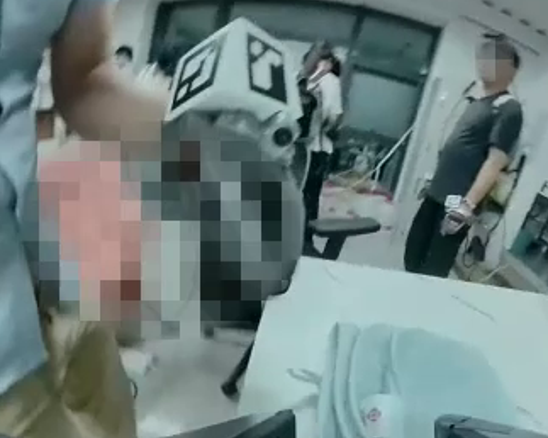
Is pixel (238, 340) less than 310cm away from where the picture was taken? Reply YES or NO.
YES
Am I right that pixel (389, 206) is closer to the camera than pixel (394, 141), or not? Reply YES or NO.
YES
Give the depth of pixel (508, 399) relative to the camera. In centimeters, please.
Close to 15cm.
Please determine how far apart pixel (435, 236) and pixel (508, 399) are. In centimeters, please.
131cm
